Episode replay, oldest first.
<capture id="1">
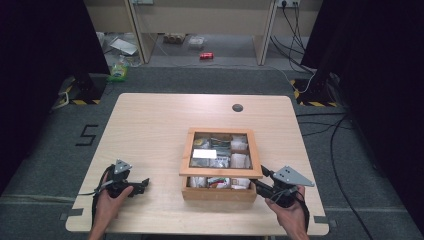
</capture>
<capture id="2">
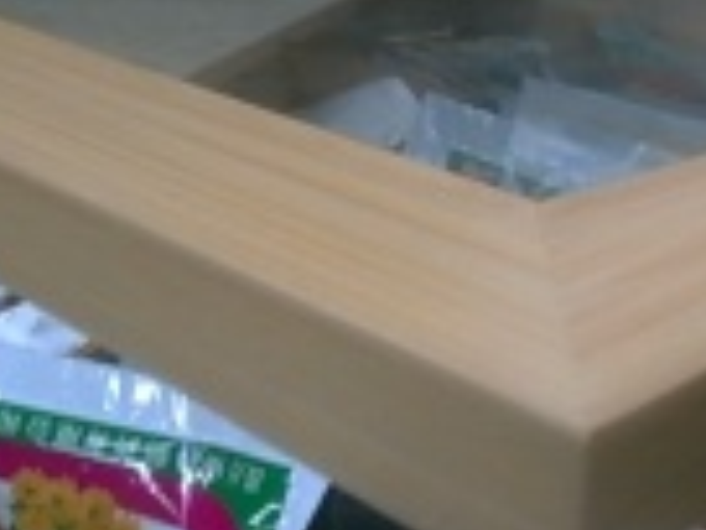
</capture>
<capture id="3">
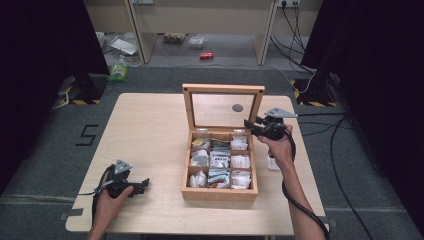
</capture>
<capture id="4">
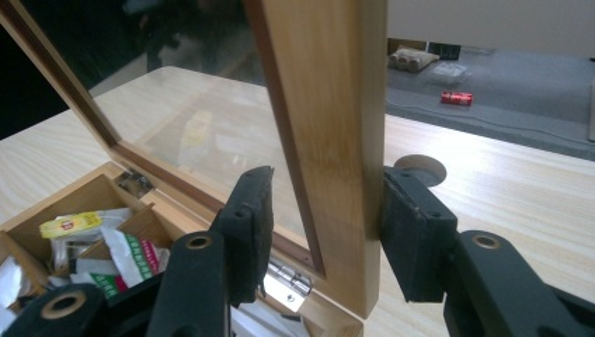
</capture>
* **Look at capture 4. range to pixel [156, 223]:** 20.5 cm
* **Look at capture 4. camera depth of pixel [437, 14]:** 125.6 cm
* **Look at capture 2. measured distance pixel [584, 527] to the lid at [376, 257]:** 2.5 cm
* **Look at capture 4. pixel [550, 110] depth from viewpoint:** 136.9 cm
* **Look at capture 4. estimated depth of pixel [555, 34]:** 108.3 cm
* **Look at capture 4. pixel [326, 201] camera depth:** 8.3 cm
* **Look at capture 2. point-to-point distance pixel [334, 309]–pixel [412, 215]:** 1.6 cm
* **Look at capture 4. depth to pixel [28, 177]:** 37.0 cm
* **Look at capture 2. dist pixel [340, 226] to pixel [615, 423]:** 2.9 cm
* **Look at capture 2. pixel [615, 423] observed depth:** 5.7 cm
